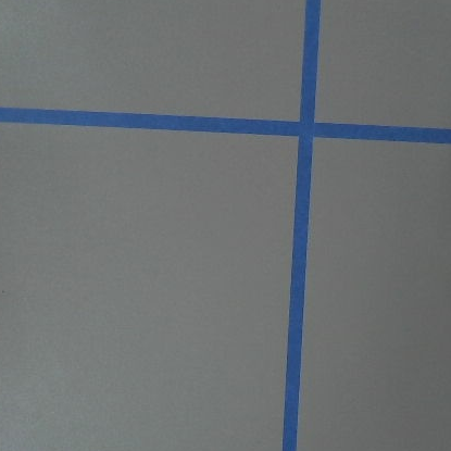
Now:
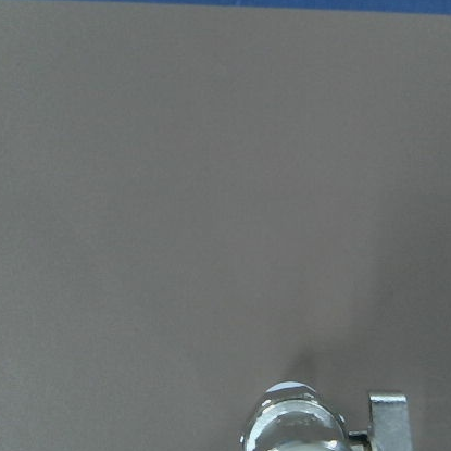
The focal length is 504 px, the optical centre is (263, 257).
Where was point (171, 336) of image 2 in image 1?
out of view
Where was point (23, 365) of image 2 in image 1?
[390, 375]
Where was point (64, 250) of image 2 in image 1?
[421, 302]
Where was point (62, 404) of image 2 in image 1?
[414, 400]
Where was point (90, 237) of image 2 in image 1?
[438, 294]
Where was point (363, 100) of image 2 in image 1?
out of view
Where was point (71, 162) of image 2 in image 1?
[428, 247]
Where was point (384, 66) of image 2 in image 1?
out of view
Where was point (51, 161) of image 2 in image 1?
[415, 246]
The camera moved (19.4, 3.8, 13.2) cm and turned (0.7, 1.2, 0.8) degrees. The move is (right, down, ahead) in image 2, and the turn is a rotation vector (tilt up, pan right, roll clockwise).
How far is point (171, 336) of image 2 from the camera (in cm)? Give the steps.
In image 1: out of view, so can't triangulate
Depth ≈ 22.9 cm
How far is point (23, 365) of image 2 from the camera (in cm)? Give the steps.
In image 1: (390, 375)
Lens distortion: small
Without the rotation = (390, 375) rotated by (-0.7, -1.2, -0.8) degrees = (381, 379)
Shift in x = 381 − 23 = 358 px
Pixels from centre = 381 − 263 = 118 px
Depth = (focal length × move right − pixels from centre × move ahead) / shift = (504 × 19.4 − 118 × 13.2) / 358 = (9777.6 − 1557.6) / 358 = 8220 / 358 = 23.0 cm
